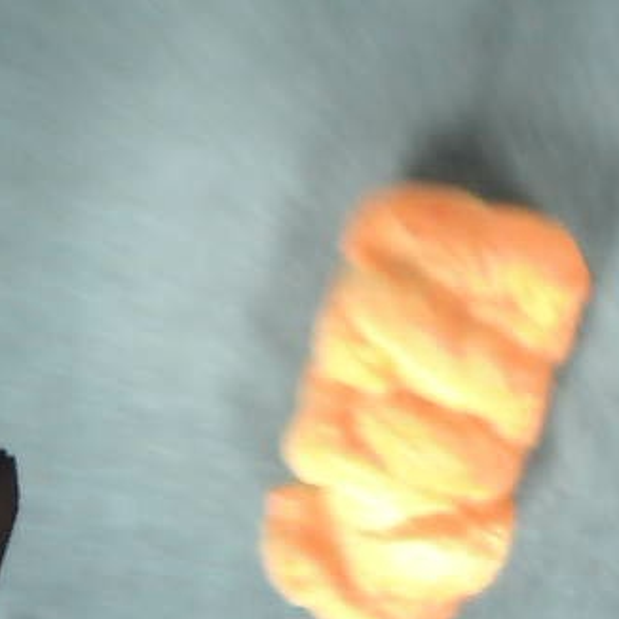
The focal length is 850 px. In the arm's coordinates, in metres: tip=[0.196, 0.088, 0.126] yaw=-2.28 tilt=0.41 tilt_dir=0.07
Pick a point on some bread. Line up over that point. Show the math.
Bread: pixel (431, 409)
Going straight down, the gripper lands at: (424, 379)
Offset right in the picture ≈ 0.002 m
Offset up in the picture ≈ -0.006 m
Picture right, in the arm's axes = (cos(yaw), sin(yaw)) = (cos(-2.28), sin(-2.28)) = (-0.651, -0.759)
Picture up, in the arm's axes = (-sin(yaw), cos(yaw)) = (0.759, -0.651)
Move = offset right · picture right + offset up · picture up = 0.002 · (-0.651, -0.759) + (-0.006) · (0.759, -0.651) = (-0.006, 0.002) m
New position = tip + move = (0.196, 0.088) + (-0.006, 0.002) = (0.190, 0.090) m
Distance to move = √((-0.006)² + 0.002²) = 0.006 m
Already lined up (within 0.02 m)? 0.006 < 0.02, so yes
